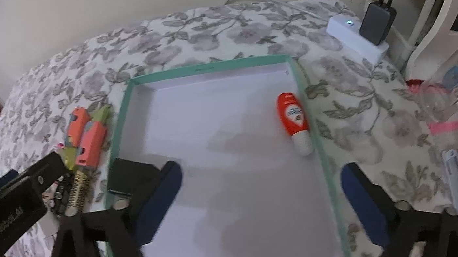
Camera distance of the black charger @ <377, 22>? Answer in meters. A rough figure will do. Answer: 0.25 meters or so.
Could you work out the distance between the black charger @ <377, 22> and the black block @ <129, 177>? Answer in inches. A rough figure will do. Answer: Estimated: 15 inches.
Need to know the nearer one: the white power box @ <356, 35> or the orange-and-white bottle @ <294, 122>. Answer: Going with the orange-and-white bottle.
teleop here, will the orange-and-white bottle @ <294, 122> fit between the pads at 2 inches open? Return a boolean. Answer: True
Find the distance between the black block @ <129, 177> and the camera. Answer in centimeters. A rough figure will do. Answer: It's roughly 16 centimeters from the lens.
